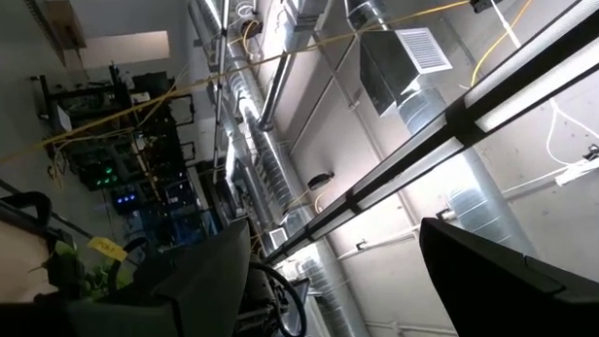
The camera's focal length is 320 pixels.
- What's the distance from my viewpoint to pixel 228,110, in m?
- 4.49 m
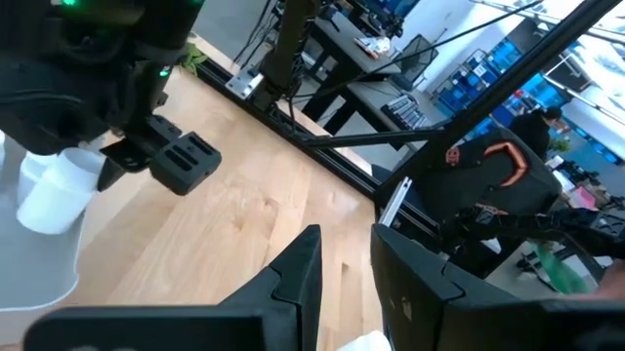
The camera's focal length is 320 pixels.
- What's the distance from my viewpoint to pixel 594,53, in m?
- 4.20 m
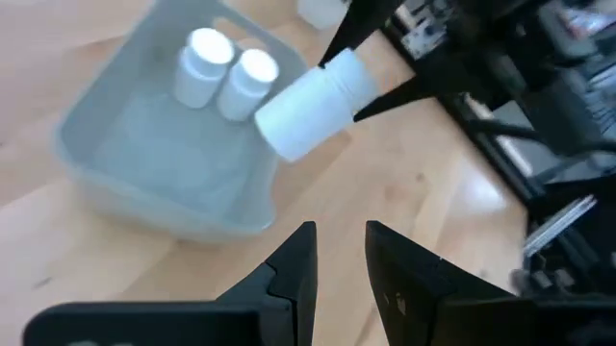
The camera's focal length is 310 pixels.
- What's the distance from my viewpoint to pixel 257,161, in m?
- 0.30 m
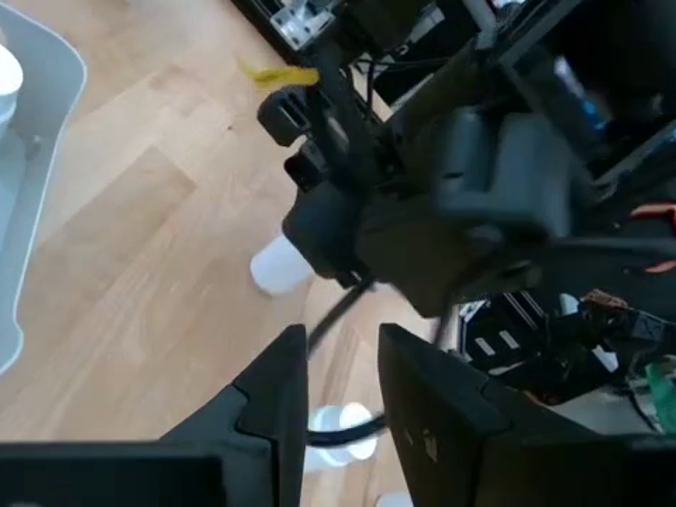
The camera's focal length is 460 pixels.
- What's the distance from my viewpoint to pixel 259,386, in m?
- 0.07 m
